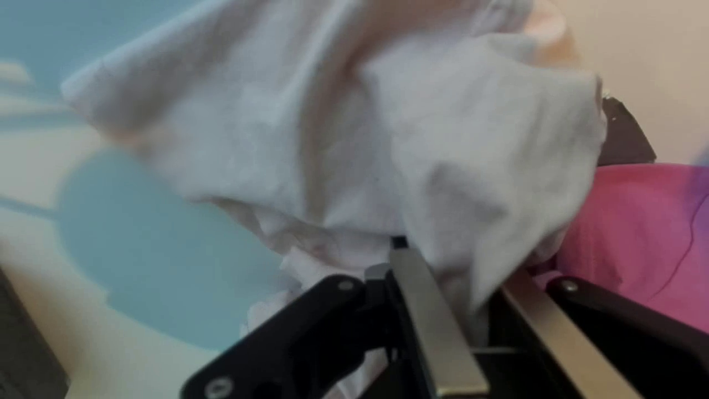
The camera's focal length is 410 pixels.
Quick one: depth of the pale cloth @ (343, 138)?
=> About 138 mm.
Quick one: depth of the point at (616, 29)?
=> About 152 mm.
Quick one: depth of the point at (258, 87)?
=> About 133 mm.
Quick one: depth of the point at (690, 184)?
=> About 197 mm.
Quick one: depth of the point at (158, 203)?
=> About 181 mm.
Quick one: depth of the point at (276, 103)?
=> About 131 mm.
